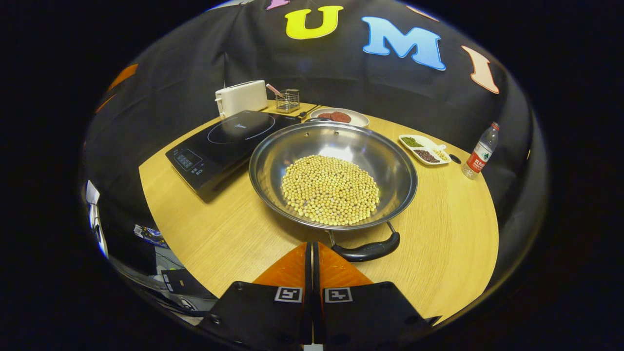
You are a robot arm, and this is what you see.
What's the distance to pixel column 272, row 246 from the camera position? No need to be exact. Spell it out. Answer: twenty centimetres
Is pixel column 265, row 113 less than 90 centimetres out from the lens? Answer: yes
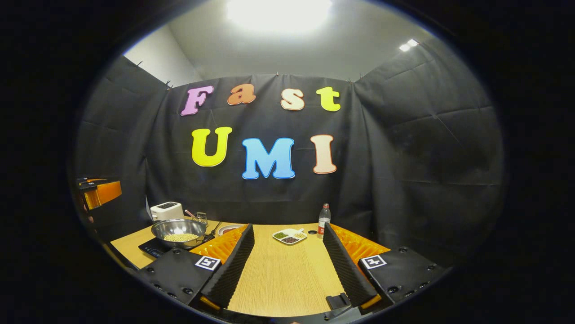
What's the distance to pixel column 218, row 84 from the camera position? No need to be exact. Spell it out. Answer: ninety-nine centimetres
Is pixel column 365, row 227 less than 66 centimetres out from the lens? Answer: no
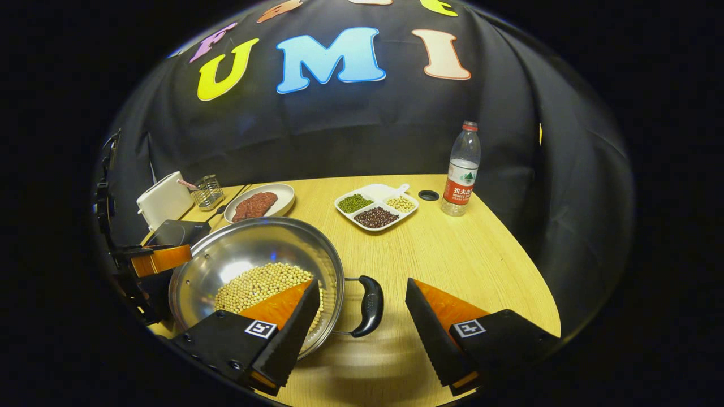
What's the distance to pixel column 380, row 242 from the camera position? No need to be exact. Spell it out. Answer: thirty-two centimetres
Is pixel column 366, row 172 less than 100 centimetres out from the lens? Answer: yes
